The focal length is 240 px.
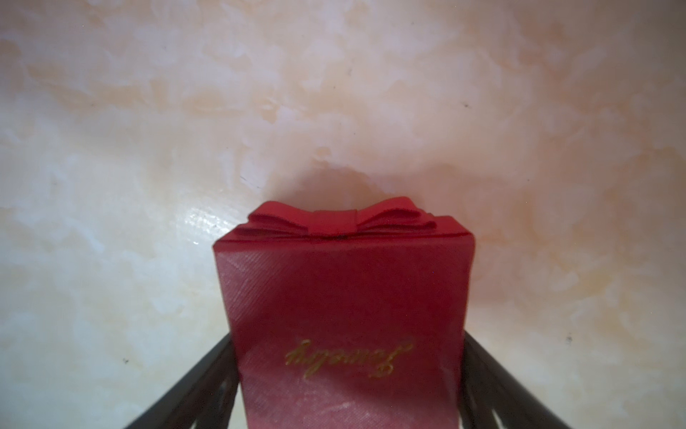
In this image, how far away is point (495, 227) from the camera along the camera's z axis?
11.3 centimetres

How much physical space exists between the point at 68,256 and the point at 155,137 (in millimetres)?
74

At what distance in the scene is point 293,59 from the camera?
99 millimetres

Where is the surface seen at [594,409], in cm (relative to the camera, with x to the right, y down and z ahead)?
(14.0, 10.5, 13.4)

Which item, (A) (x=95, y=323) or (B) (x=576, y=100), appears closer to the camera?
(B) (x=576, y=100)

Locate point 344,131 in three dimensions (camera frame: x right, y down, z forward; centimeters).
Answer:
(0.0, -3.1, 10.5)

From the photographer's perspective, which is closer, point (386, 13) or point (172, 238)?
point (386, 13)

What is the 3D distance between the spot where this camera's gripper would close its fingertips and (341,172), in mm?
67

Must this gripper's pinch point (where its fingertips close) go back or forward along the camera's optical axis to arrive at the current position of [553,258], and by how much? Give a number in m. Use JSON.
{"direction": "forward", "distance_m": 0.021}

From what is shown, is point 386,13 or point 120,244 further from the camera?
point 120,244

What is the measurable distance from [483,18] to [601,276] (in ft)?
0.414

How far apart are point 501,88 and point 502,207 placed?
49 millimetres

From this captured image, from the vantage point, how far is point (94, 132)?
0.348ft

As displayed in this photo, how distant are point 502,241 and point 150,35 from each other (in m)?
0.176

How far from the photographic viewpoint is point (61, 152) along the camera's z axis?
0.108 meters

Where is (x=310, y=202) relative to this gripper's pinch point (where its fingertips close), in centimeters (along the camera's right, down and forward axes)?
(-1.6, -5.3, 1.6)

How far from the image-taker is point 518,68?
9.9cm

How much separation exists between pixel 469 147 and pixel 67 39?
174 millimetres

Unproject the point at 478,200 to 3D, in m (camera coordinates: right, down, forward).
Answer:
(0.062, -0.003, 0.110)

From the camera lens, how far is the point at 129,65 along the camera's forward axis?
0.329ft

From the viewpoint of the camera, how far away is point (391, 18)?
9.6 cm

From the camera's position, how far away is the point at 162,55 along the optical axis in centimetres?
9.9

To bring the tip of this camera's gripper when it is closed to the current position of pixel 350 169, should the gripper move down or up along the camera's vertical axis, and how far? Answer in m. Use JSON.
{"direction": "up", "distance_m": 0.067}

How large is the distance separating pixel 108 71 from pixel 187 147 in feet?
0.137

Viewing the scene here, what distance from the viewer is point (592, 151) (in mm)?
106
